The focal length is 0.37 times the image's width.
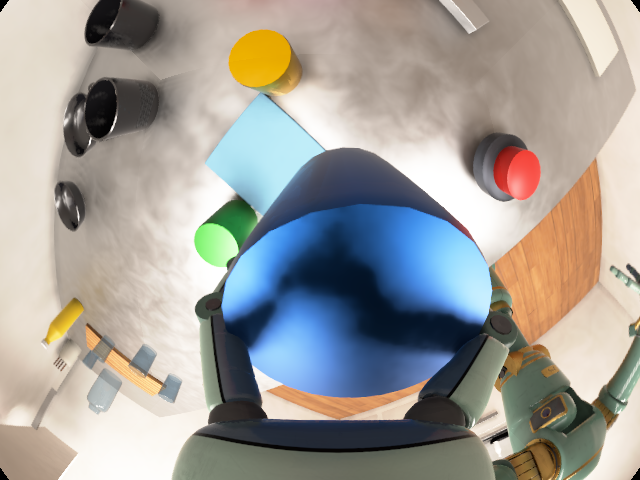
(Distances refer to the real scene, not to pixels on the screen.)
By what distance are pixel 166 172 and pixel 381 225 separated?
1.304 ft

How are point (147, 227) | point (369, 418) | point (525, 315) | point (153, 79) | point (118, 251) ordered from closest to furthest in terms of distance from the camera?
point (153, 79) < point (147, 227) < point (118, 251) < point (525, 315) < point (369, 418)

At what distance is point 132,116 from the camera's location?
0.218 meters

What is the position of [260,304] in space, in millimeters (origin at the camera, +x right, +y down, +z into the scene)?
(-12, 13, 46)

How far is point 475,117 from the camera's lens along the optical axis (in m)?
0.257

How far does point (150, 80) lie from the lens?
24.4 centimetres

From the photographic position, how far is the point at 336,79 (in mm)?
253

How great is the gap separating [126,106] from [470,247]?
0.363 m

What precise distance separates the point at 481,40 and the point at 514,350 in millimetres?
640

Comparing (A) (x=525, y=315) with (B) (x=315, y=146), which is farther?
(A) (x=525, y=315)

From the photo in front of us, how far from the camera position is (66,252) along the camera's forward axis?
1.399ft

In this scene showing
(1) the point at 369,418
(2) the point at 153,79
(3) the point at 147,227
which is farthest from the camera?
(1) the point at 369,418

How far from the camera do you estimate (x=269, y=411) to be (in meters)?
2.257

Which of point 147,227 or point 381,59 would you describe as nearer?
point 381,59

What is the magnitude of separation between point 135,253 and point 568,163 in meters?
0.907

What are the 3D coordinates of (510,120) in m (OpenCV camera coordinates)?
(0.294, -0.185, 0.248)

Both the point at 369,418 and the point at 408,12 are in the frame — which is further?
the point at 369,418

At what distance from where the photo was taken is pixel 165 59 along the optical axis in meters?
0.229

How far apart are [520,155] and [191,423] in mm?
2705

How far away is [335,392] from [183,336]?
0.622 metres

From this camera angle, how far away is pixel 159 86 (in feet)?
0.821

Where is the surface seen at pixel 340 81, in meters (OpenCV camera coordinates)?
(0.026, -0.202, 0.254)

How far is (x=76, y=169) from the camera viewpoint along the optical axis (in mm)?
309
